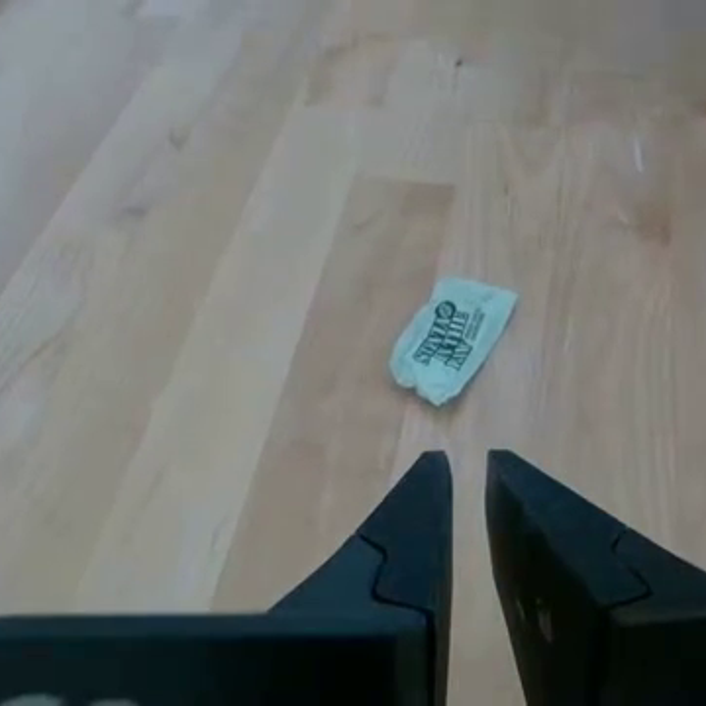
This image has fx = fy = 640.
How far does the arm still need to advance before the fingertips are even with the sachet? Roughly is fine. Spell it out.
Thirteen centimetres
